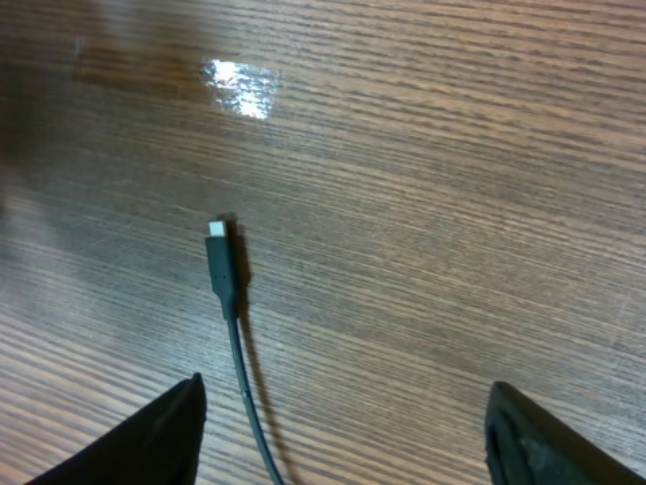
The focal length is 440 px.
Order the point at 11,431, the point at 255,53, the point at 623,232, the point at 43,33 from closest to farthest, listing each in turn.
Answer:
1. the point at 623,232
2. the point at 255,53
3. the point at 43,33
4. the point at 11,431

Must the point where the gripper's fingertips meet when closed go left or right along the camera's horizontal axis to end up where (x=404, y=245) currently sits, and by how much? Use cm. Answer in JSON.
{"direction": "right", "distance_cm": 2.5}

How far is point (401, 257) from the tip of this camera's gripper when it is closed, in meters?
0.074

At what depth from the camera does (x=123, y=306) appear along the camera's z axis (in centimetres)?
20.2

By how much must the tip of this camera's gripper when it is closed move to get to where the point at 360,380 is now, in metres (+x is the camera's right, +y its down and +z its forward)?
(0.010, 0.020, 0.079)

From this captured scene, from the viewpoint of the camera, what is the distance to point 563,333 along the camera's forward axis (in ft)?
0.479

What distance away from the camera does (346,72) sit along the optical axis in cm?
15.0

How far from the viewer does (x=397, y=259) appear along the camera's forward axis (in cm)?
15.9

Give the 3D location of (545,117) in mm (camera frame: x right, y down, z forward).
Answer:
(71, -40, 134)

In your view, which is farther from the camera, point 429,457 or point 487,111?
point 429,457

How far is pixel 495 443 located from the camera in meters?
0.087

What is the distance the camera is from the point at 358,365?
172 millimetres

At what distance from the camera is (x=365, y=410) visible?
176 millimetres

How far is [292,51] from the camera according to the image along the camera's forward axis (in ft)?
0.507

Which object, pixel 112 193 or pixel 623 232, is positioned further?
pixel 112 193

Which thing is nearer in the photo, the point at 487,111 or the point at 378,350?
the point at 487,111

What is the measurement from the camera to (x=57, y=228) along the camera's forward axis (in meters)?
0.204

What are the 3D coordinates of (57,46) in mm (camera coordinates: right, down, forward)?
(-109, -81, 184)

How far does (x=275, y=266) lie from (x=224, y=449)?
0.094 meters

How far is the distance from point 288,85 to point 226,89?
25 mm

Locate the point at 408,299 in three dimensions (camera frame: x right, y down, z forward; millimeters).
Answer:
(32, 21, 160)

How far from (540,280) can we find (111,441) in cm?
13.3

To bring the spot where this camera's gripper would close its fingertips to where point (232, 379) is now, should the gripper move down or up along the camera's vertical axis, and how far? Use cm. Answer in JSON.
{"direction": "down", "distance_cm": 2.5}

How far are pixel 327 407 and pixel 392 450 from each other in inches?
1.23

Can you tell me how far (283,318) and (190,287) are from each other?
0.043m

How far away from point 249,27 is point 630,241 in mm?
148

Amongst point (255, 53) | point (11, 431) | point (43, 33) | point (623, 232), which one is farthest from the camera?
point (11, 431)
